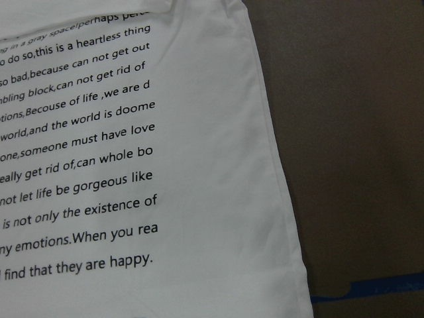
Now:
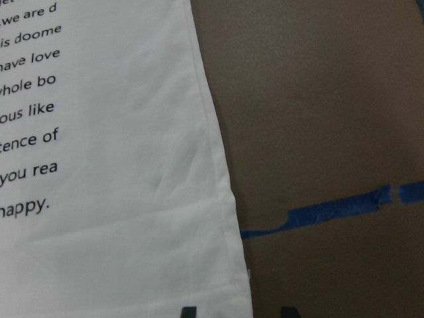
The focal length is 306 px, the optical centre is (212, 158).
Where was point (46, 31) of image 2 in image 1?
[142, 106]
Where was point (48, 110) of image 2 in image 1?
[147, 178]
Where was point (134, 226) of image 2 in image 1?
[223, 284]
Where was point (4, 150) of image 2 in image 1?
[114, 209]
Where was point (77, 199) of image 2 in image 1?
[175, 257]
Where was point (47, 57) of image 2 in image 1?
[144, 130]
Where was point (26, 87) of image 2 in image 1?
[128, 156]
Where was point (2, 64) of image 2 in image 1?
[107, 133]
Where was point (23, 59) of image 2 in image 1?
[124, 130]
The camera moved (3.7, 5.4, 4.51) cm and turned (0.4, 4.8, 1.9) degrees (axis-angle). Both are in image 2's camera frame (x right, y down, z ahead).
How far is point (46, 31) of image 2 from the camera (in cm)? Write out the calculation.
Match in image 1: (142, 106)
Lens distortion: small
Without the rotation = (142, 106) rotated by (-0.4, -4.8, -1.9) degrees = (113, 110)
Disparity in y = 110 - 31 = 79 px
Pixels from centre = 110 - 158 = -48 px
Depth = (focal length · move down - pixels from centre · move ahead) / disparity = (306 · 5.4 - (-48) · 4.51) / 79 = (1652.4 - (-216.48)) / 79 = 1868.88 / 79 = 23.7 cm
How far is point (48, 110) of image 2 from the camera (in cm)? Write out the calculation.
Match in image 1: (147, 178)
Lens distortion: small
Without the rotation = (147, 178) rotated by (-0.4, -4.8, -1.9) degrees = (120, 183)
Disparity in y = 183 - 110 = 73 px
Pixels from centre = 183 - 158 = 25 px
Depth = (focal length · move down - pixels from centre · move ahead) / disparity = (306 · 5.4 - 25 · 4.51) / 73 = (1652.4 - 112.75) / 73 = 1539.65 / 73 = 21.1 cm
